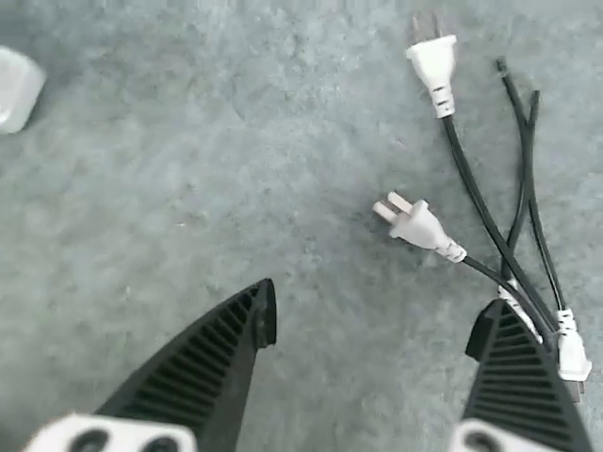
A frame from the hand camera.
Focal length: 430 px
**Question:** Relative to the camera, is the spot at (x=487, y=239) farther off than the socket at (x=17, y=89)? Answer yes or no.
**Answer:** yes

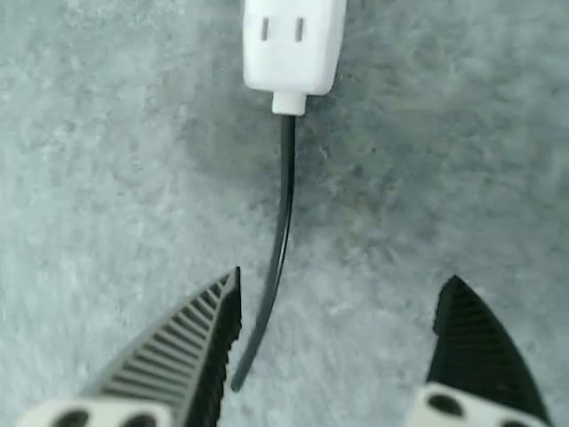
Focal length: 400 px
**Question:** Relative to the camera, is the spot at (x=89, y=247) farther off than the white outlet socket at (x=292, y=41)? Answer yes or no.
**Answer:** yes

